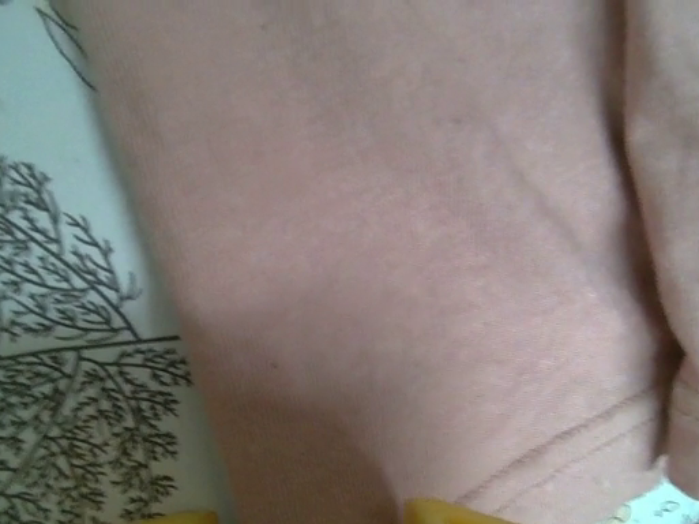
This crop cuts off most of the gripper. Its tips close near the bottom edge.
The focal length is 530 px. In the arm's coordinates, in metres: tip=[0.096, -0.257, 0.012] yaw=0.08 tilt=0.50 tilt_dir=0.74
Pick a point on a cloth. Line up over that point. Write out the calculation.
Cloth: at (438, 221)
Where the gripper would land: (306, 519)
Gap right in the picture ≈ 0.027 m
Gap up in the picture ≈ 0.052 m
Picture right, in the arm's axes = (cos(yaw), sin(yaw)) = (cos(0.08), sin(0.08)) = (0.997, 0.080)
Picture up, in the arm's axes = (-sin(yaw), cos(yaw)) = (-0.080, 0.997)
Move = gap right · picture right + gap up · picture up = 0.027 · (0.997, 0.080) + 0.052 · (-0.080, 0.997) = (0.023, 0.054) m
Goal = tip + move = (0.096, -0.257) + (0.023, 0.054) = (0.119, -0.203) m
Distance to move = √(0.023² + 0.054²) = 0.059 m
Lined up before the move (within 0.02 m)? 0.059 ≥ 0.02, so no
